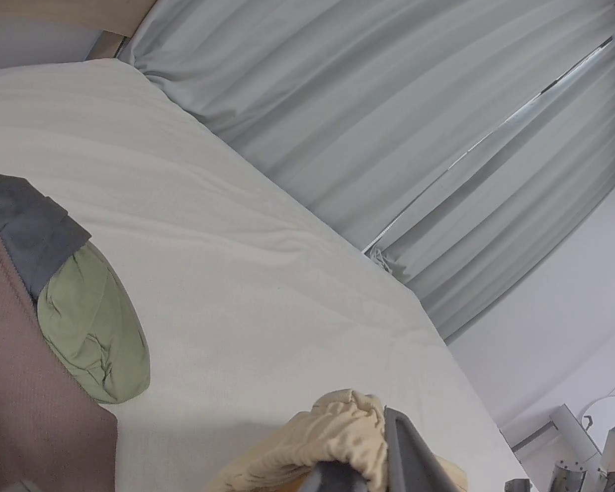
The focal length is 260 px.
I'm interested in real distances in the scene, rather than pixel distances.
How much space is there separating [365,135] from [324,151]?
191 mm

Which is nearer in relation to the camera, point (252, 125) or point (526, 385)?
point (252, 125)

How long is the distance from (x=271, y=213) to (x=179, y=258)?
448 mm

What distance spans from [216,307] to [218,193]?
1.187ft

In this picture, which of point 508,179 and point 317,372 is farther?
point 508,179

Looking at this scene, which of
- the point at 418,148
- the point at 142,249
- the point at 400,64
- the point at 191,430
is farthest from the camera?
the point at 418,148

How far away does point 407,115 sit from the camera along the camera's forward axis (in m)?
1.031

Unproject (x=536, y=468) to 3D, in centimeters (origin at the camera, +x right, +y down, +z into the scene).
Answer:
(189.7, 195.4, 113.0)

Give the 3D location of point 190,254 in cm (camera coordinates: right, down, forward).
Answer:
(-18.4, 1.0, 40.4)

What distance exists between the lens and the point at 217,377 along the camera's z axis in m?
0.274

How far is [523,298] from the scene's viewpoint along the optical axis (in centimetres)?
162.6

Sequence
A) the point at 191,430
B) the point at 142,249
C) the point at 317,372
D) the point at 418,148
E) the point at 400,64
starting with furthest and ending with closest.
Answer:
the point at 418,148, the point at 400,64, the point at 317,372, the point at 142,249, the point at 191,430

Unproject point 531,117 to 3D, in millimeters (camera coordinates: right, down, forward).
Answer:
(1170, -776, 1012)

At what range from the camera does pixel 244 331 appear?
0.362m

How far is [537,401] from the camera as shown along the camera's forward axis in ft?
4.469

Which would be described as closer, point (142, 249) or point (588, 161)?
point (142, 249)

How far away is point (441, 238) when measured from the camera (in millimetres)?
1382

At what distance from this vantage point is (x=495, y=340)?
1671 mm

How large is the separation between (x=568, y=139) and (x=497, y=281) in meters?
1.174

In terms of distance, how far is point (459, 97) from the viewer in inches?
38.88

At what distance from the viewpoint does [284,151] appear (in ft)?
3.609

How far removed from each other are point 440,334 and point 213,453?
2090mm

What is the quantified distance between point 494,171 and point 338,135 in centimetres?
88.2
